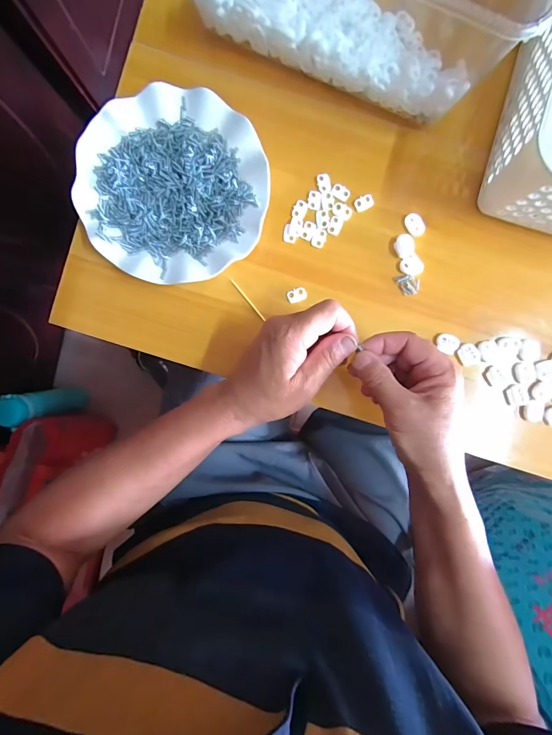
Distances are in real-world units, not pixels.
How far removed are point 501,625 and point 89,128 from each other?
569 mm

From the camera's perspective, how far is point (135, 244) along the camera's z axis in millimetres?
350

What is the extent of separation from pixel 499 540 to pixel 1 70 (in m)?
1.02

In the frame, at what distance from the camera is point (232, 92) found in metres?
0.38

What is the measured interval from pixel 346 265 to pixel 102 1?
2.316 feet

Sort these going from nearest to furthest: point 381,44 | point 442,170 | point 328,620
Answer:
point 328,620 → point 381,44 → point 442,170

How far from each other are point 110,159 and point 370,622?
1.548 feet

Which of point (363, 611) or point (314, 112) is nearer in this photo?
point (363, 611)

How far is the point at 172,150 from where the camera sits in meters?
0.35

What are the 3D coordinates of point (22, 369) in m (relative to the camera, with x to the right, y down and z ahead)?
(-0.522, 0.004, 0.734)

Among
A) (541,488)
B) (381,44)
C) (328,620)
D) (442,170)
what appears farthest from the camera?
(541,488)

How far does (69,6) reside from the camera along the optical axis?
57.1 centimetres

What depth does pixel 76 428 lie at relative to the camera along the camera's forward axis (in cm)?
72.0

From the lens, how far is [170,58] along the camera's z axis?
14.46 inches

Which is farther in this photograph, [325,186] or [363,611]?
[325,186]

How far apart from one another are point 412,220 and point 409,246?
28mm

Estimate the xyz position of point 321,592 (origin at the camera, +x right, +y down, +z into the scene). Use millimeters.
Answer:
(37, 183, 290)

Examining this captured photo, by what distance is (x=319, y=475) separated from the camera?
0.44m

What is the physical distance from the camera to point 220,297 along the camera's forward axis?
0.37m

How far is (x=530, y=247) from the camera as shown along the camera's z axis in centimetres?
38.2

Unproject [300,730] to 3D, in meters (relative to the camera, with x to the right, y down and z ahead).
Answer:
(0.013, 0.197, 0.193)

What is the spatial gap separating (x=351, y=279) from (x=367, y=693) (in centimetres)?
32.7
